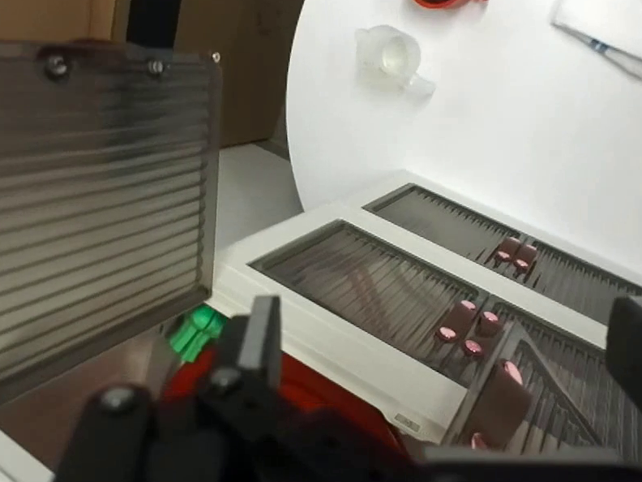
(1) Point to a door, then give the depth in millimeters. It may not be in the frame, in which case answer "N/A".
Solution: x=559, y=409, 483 millimeters
